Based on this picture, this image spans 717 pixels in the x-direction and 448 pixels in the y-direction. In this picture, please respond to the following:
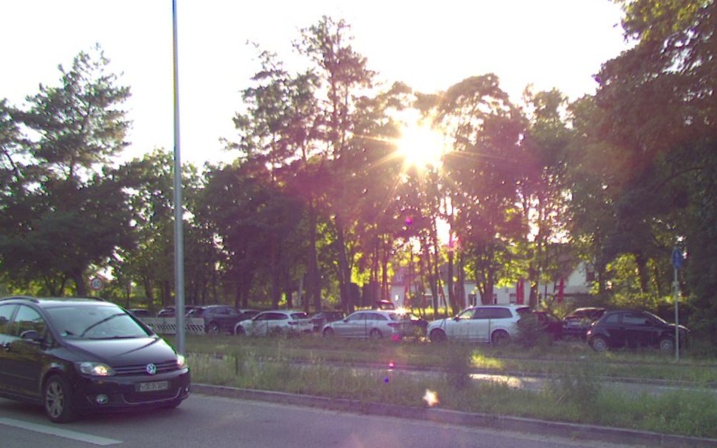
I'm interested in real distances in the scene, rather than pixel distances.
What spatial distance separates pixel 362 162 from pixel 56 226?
2114 centimetres

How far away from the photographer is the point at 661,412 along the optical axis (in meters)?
7.98

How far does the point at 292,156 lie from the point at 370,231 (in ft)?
25.8

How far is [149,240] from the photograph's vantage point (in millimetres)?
61118

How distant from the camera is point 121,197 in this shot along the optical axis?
45911 millimetres

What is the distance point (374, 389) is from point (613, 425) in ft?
12.0

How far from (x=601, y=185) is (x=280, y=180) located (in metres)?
29.2

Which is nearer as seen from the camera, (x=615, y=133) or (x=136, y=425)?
(x=136, y=425)

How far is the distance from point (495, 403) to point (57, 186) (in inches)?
1411

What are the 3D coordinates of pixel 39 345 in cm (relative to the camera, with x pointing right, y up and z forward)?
(-419, -157, 1000)

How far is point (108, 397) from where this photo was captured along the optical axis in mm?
9436

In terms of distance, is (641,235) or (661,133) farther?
(641,235)

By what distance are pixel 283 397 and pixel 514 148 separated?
3954cm

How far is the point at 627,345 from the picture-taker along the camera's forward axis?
2510cm

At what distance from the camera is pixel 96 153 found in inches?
1661

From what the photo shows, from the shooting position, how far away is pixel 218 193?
5977cm

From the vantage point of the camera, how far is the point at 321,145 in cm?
6083

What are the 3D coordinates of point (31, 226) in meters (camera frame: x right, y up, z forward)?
(-18.04, -0.20, 42.57)

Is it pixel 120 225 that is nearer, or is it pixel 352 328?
pixel 352 328

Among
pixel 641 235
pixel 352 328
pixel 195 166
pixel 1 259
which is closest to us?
pixel 641 235

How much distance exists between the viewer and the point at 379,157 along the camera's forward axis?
4622cm

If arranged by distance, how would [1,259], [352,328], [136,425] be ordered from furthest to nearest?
[1,259]
[352,328]
[136,425]

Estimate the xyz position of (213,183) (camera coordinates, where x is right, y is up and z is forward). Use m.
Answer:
(-10.80, 2.85, 57.37)
